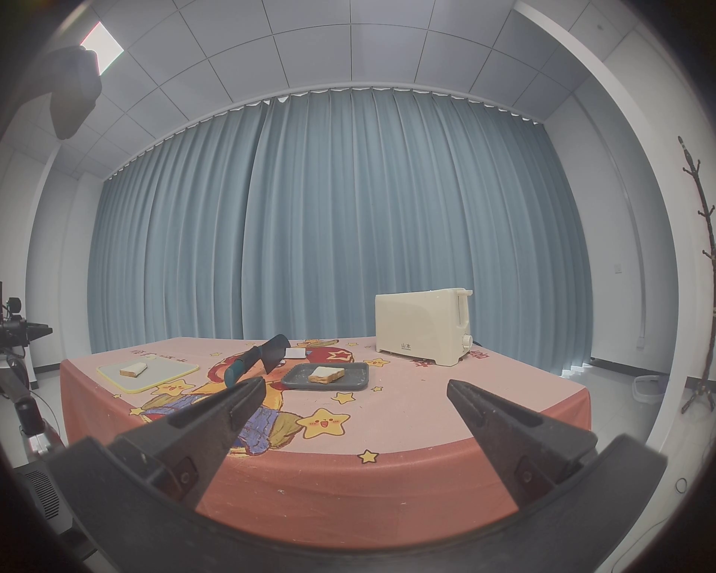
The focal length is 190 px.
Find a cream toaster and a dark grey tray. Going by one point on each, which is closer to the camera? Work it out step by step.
Cream toaster: pixel (429, 323), depth: about 39.7 cm
Dark grey tray: pixel (354, 381), depth: about 33.2 cm
Compare the depths: 33.2 < 39.7
Closer to the camera: dark grey tray
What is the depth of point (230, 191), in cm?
127.2
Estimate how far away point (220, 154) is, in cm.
131.3
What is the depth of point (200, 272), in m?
1.248
